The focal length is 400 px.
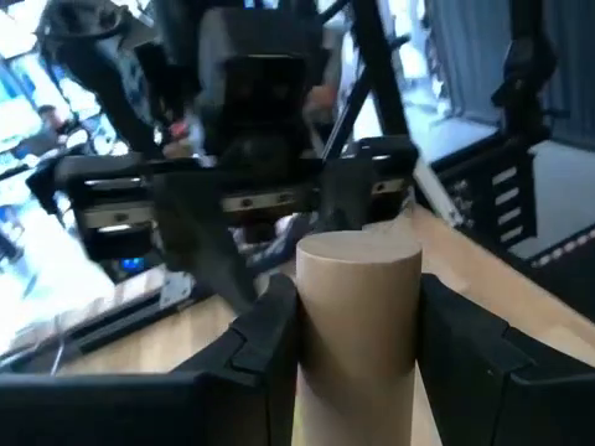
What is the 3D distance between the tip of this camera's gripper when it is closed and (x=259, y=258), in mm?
546

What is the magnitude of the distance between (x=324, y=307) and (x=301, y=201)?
0.465 feet

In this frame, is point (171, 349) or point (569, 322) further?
point (171, 349)

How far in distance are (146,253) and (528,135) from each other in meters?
0.689

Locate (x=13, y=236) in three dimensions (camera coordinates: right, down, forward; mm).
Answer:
(-2447, 113, 3541)

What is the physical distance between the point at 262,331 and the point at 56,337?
0.744m

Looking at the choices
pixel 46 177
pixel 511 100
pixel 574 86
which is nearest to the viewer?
pixel 511 100

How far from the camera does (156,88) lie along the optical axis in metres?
0.282

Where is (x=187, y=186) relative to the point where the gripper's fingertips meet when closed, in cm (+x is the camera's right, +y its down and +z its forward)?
(-6.3, -3.6, 7.0)

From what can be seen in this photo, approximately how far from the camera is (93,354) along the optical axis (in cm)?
62.3

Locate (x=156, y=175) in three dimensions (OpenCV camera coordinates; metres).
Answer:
(-0.062, -0.021, 0.181)

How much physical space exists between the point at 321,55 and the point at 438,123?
10.712 ft

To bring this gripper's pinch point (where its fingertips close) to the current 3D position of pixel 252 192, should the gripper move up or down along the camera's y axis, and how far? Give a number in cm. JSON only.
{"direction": "up", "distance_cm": 3.6}

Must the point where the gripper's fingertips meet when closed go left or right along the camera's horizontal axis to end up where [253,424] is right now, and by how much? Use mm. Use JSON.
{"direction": "left", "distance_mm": 22}

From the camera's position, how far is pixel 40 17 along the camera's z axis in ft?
1.365

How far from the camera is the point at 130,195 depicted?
19.0 centimetres

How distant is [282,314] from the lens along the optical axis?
8.0 cm

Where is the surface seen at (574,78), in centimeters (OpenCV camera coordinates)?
(142.5, -74.4, 198.9)

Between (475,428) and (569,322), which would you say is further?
(569,322)

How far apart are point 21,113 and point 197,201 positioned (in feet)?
13.710

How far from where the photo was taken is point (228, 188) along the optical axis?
0.666 ft

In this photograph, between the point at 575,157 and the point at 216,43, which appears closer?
the point at 216,43

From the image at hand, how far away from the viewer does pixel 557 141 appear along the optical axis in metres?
2.275

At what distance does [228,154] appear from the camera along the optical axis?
0.208m

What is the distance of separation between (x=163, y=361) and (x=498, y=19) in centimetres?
253.3

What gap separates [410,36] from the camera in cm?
315.8

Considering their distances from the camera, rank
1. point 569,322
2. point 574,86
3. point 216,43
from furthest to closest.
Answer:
1. point 574,86
2. point 569,322
3. point 216,43
